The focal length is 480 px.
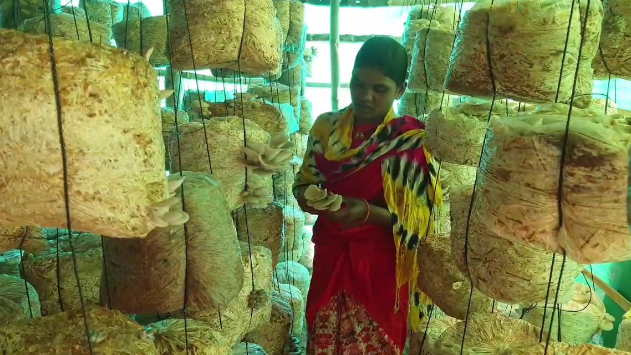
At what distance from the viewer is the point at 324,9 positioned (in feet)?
13.8

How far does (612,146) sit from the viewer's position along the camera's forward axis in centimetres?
58

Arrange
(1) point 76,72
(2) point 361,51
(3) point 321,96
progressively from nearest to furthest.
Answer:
1. (1) point 76,72
2. (2) point 361,51
3. (3) point 321,96

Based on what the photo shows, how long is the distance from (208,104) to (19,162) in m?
1.09

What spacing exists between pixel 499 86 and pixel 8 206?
0.81 meters

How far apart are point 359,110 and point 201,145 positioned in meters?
0.54

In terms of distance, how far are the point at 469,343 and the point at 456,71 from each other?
634 millimetres

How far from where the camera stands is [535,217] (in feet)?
2.10

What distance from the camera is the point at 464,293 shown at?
134 centimetres

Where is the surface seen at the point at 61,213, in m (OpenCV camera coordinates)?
(-0.29, 0.04, 0.54)

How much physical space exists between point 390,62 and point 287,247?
1567 mm

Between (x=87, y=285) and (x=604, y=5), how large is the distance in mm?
1369

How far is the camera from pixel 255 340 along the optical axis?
5.58 feet

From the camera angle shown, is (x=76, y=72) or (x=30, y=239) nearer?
(x=76, y=72)

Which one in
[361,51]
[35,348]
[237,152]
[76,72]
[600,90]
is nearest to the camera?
[76,72]

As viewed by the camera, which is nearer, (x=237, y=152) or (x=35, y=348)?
(x=35, y=348)

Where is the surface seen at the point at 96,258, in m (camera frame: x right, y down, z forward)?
(-0.54, 0.20, 1.19)

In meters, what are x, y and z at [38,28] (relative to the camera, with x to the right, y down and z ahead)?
(-0.89, -0.48, 1.55)

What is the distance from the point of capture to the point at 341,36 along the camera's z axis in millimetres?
4186

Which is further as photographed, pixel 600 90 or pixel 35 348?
pixel 600 90

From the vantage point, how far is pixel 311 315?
1.54 metres

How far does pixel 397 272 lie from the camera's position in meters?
1.46

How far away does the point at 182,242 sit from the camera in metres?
0.83
